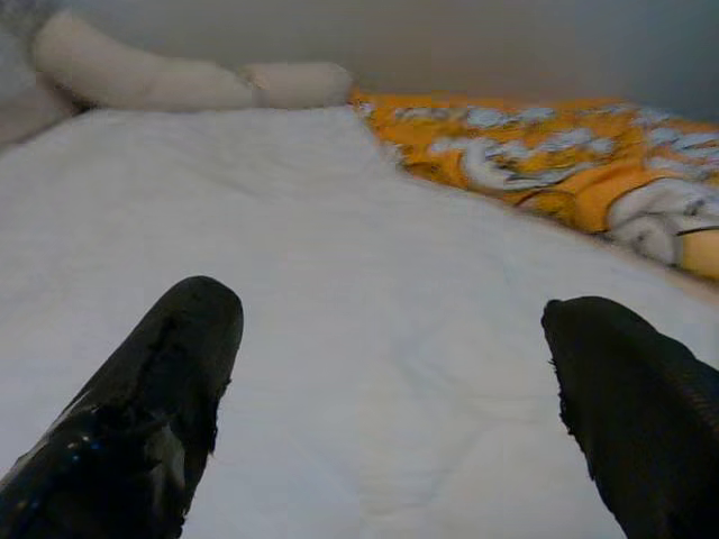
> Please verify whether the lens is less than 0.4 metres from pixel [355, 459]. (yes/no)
yes
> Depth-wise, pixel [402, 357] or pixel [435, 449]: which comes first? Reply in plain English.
Pixel [435, 449], it seems.
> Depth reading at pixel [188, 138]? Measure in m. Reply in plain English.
Pixel [188, 138] sits about 0.912 metres away.
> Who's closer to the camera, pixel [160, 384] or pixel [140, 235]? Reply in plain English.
Should be pixel [160, 384].
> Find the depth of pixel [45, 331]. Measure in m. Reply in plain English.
That's 0.398 metres.
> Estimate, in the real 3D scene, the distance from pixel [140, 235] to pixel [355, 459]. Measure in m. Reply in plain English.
Close to 0.402 metres.
